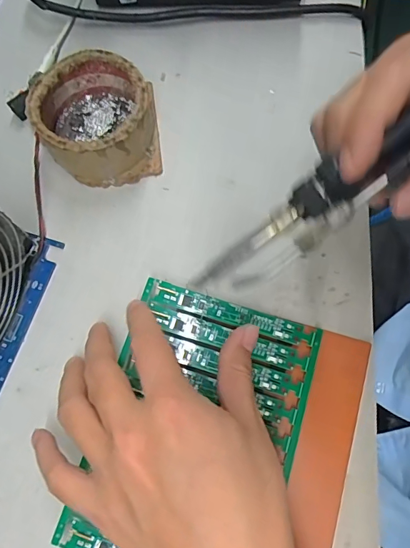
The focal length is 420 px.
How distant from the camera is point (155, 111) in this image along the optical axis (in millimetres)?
341

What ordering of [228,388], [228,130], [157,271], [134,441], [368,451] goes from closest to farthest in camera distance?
[134,441], [228,388], [368,451], [157,271], [228,130]

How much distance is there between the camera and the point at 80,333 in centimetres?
29.4

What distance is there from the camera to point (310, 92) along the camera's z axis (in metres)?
0.346

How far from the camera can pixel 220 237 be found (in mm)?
308

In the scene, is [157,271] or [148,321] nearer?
[148,321]

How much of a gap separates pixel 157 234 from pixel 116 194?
46 mm

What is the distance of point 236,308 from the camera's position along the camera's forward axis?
0.917 feet

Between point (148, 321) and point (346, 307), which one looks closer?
point (148, 321)

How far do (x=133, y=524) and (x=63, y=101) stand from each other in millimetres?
300

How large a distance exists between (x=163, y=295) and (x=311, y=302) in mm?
102

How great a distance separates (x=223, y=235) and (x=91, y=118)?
0.144m

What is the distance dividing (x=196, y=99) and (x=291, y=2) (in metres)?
0.115

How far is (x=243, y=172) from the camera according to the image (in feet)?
1.063

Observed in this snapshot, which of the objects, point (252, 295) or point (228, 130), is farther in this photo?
point (228, 130)

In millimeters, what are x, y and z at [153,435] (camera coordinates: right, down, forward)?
(-23, 73, 189)

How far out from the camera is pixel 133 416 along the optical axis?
0.202 m

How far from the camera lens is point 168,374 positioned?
216mm

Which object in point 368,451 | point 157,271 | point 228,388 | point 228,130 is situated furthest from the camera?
point 228,130

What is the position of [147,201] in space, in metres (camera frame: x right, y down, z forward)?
(-0.044, -0.055, 0.321)

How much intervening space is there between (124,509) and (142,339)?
0.083 metres

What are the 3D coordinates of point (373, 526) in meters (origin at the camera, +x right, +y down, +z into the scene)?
(0.101, 0.150, 0.251)

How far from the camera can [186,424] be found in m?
0.192
